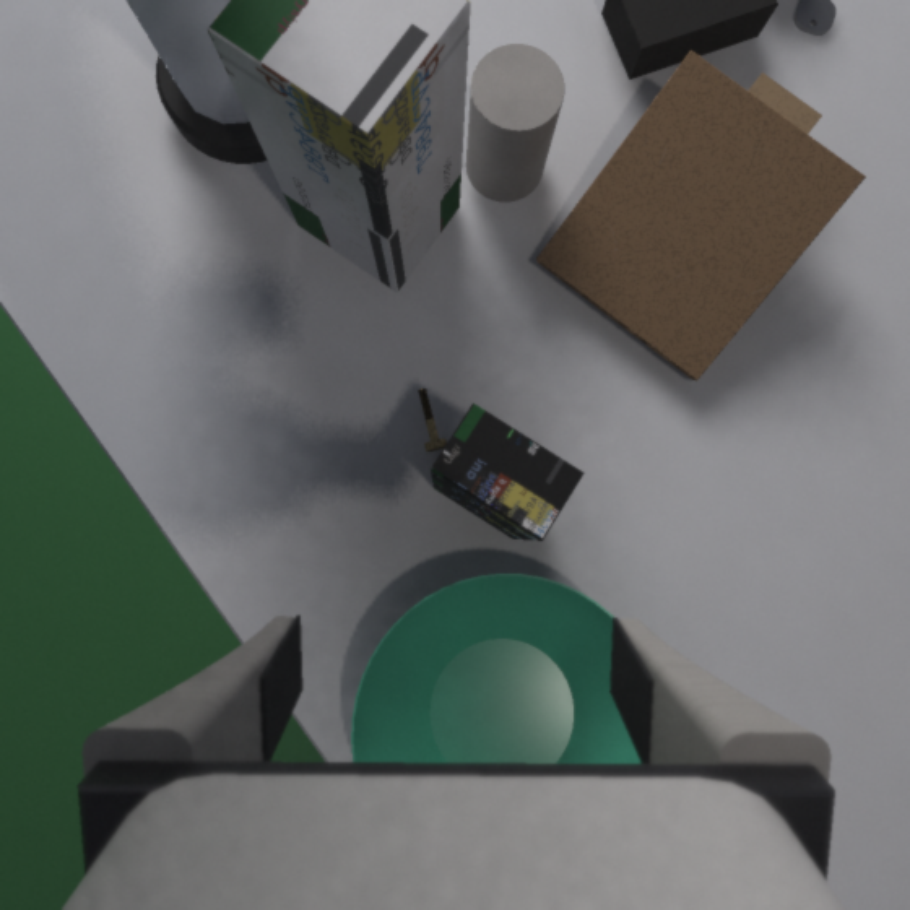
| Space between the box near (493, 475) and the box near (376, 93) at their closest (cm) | 9.2 |
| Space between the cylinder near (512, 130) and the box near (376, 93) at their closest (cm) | 1.4 |
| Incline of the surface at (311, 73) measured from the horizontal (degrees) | 0 |
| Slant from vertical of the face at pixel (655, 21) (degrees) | 90 |
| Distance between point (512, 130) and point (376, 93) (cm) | 10.9 |
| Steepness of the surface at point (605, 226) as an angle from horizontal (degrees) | 17 |
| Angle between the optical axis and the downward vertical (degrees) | 7 |
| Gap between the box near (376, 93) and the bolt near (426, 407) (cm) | 5.8 |
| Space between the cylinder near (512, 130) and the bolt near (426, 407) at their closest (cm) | 11.7 |
